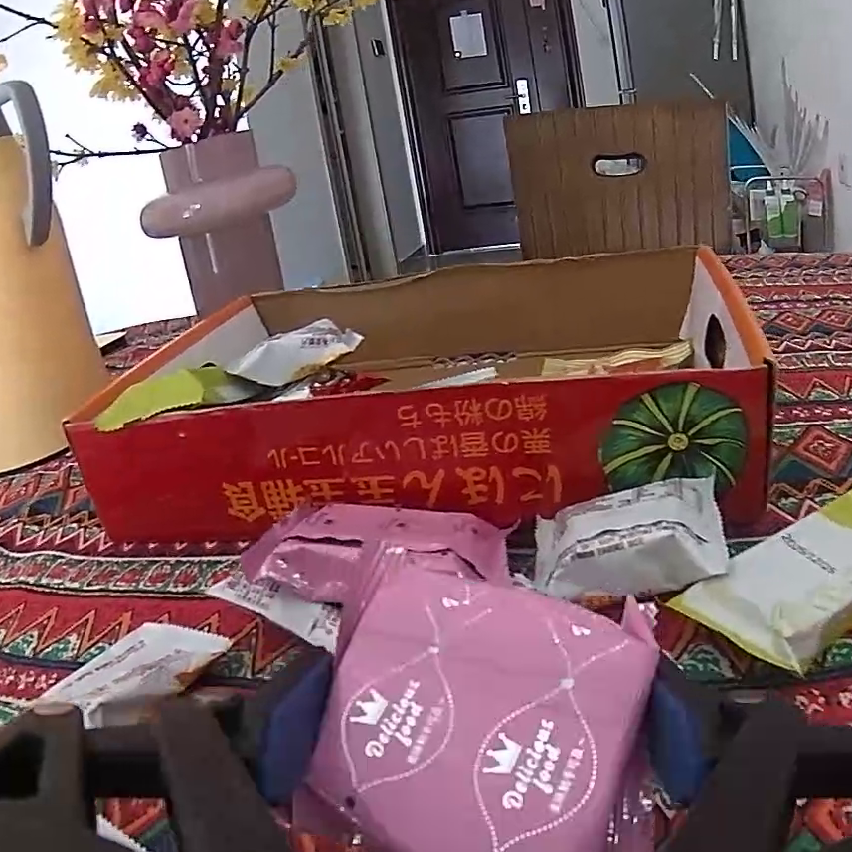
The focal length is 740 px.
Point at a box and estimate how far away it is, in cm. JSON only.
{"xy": [498, 449], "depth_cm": 28.9}
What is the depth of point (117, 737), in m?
0.08
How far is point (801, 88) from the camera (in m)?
1.91
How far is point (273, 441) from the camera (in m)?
0.30
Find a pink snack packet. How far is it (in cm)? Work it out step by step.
Location: (316, 553)
Edges: (241, 559), (505, 542)
Apparent span = √((505 − 241)² + (559 − 542)²) = 265 px
True span ≈ 9.5 cm
Depth = focal length × true span ÷ apparent span = 740 × 9.5 ÷ 265 = 26.5 cm
